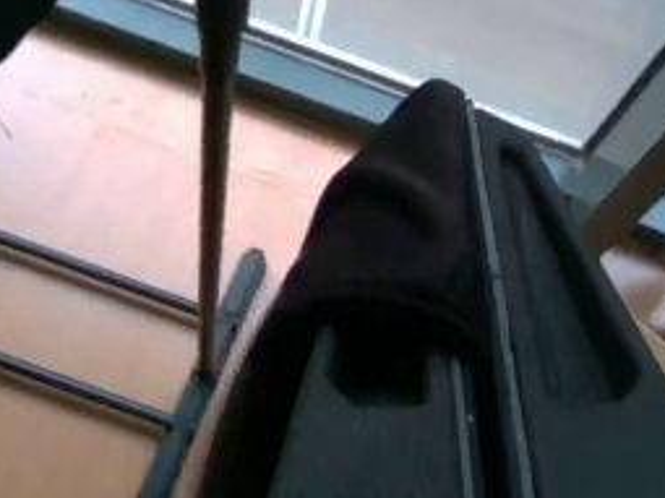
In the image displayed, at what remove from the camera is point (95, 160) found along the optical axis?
141.5cm

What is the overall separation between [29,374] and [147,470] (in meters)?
0.220

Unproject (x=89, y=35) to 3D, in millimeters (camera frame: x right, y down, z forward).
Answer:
(-421, -378, 1500)

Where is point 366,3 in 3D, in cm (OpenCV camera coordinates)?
(6.4, -42.4, 144.2)

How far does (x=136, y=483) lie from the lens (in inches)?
48.16

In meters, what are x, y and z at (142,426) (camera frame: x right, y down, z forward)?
(-0.265, 0.250, 1.256)

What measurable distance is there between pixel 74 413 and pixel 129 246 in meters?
0.266

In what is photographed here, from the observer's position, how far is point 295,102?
4.906 feet

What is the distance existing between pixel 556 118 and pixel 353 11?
1.373 ft

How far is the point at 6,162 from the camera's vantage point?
1389 millimetres

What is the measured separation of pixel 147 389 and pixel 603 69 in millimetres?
886

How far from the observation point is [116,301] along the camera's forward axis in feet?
4.359

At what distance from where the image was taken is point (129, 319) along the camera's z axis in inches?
51.96

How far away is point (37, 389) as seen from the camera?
126.2 cm

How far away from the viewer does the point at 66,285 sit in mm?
1327

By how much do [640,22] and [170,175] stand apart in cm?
79.4

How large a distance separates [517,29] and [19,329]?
0.907 meters

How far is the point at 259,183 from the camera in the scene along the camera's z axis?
4.743 feet
